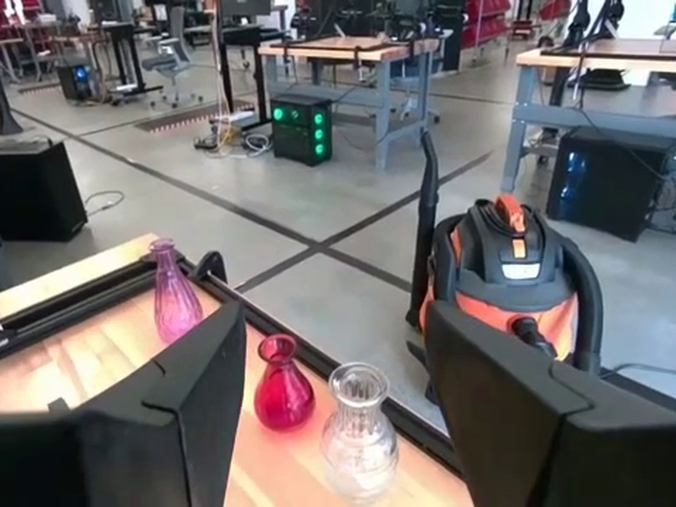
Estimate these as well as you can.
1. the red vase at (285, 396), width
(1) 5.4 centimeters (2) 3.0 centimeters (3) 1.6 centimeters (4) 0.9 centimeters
1
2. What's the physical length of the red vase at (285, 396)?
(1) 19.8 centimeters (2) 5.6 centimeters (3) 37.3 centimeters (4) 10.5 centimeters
4
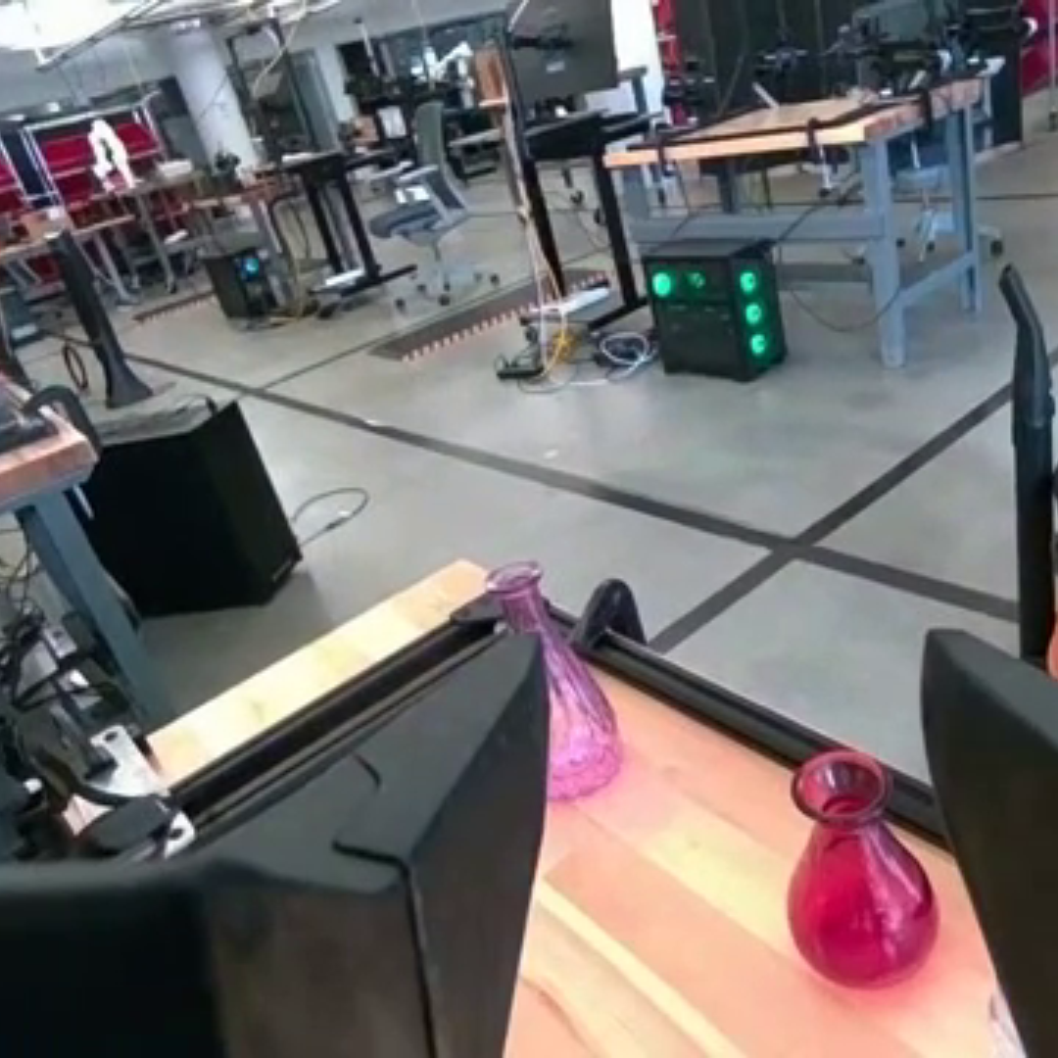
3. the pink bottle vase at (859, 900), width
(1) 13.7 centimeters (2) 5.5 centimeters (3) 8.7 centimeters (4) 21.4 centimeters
2
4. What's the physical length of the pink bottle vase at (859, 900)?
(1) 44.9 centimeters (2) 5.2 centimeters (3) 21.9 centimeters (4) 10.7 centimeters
4
